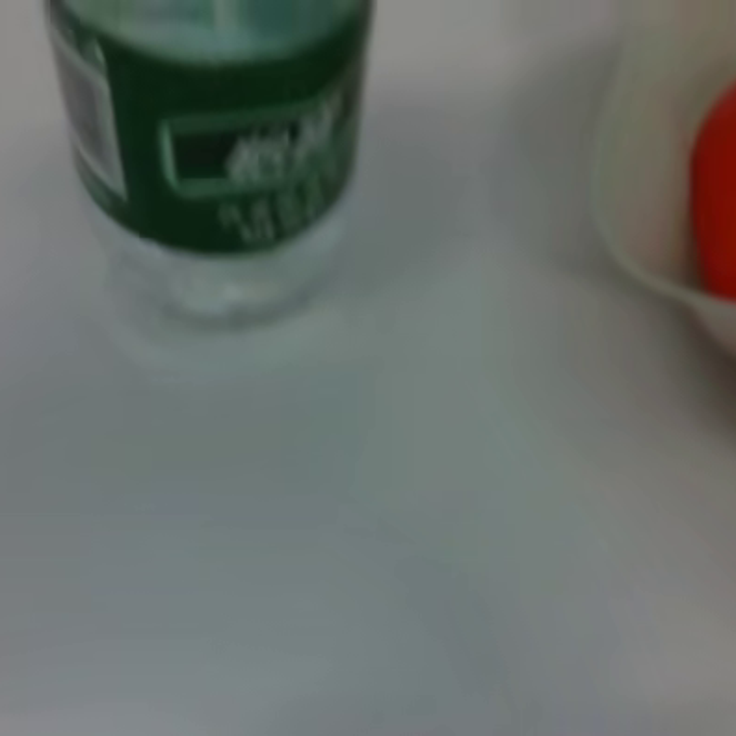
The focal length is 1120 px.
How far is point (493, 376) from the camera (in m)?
0.25
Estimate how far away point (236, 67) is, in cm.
18.3
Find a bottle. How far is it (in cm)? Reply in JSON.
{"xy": [212, 110], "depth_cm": 19.0}
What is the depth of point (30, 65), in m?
0.28
